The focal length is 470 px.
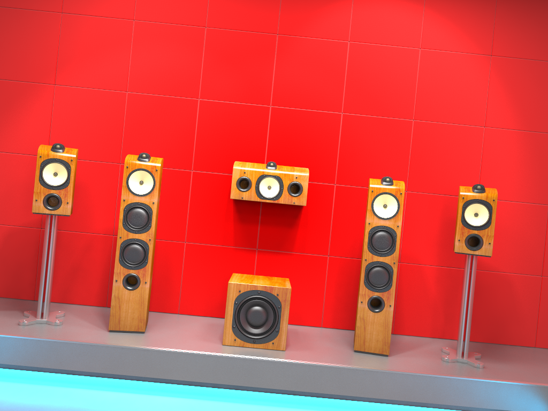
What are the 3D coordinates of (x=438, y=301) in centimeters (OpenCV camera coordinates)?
(115, 67, 331)

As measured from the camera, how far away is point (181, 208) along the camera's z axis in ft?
10.8

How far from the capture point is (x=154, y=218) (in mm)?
2757

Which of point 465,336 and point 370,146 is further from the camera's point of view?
point 370,146

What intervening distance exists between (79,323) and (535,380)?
2.61 m

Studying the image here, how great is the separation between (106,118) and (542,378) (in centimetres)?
315

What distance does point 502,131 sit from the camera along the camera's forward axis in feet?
10.9

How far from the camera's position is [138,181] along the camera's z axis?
2764mm

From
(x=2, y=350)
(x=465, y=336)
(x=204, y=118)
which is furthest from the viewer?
(x=204, y=118)

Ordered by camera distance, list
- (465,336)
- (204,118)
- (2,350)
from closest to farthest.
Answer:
(2,350) < (465,336) < (204,118)

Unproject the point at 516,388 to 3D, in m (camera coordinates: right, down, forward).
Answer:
(1.29, 0.97, 2.52)

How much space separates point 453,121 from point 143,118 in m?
2.15

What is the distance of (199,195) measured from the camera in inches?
130

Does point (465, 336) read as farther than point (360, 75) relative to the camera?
No

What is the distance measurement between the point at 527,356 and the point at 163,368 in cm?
229

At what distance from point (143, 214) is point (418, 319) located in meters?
1.99

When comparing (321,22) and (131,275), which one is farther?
(321,22)

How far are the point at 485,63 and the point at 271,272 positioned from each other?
209cm

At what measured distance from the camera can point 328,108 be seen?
10.8ft

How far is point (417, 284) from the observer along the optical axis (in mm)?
3307

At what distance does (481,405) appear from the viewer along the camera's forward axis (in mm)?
2518

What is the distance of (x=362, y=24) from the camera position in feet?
10.8

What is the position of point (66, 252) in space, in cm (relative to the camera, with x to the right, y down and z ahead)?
(-143, 33, 328)
